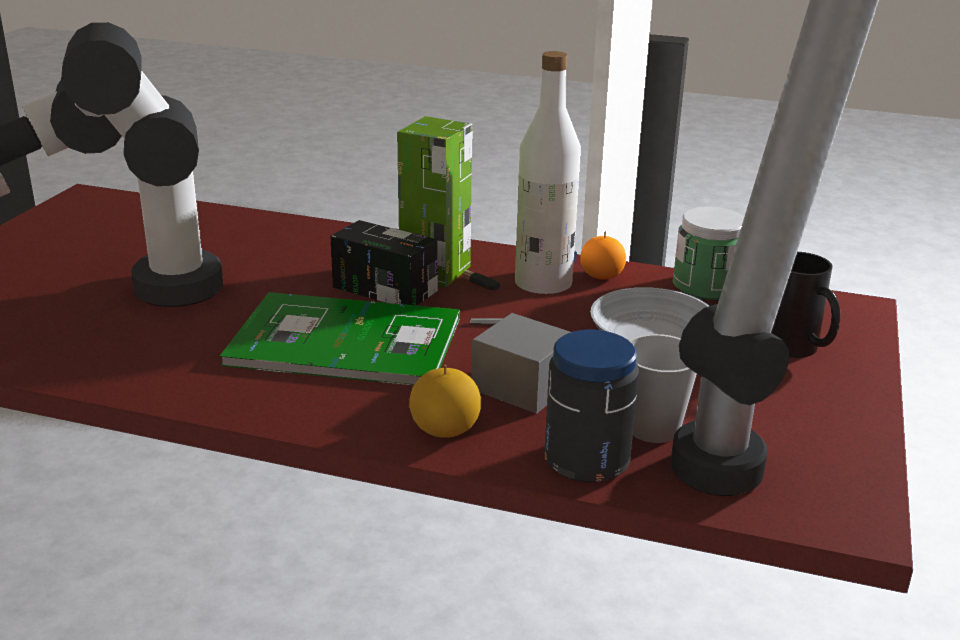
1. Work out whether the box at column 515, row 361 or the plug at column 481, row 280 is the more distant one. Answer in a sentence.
I'd go with the plug.
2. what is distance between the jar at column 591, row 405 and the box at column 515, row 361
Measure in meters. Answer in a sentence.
They're about 0.16 m apart.
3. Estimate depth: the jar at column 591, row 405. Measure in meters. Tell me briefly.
Maybe 1.00 m.
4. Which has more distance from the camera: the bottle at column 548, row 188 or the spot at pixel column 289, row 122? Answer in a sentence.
The spot at pixel column 289, row 122 is deeper.
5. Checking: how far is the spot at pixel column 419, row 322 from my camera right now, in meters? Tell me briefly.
Depth: 1.31 m.
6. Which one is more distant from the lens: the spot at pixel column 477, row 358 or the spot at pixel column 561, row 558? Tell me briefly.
Farther: the spot at pixel column 561, row 558
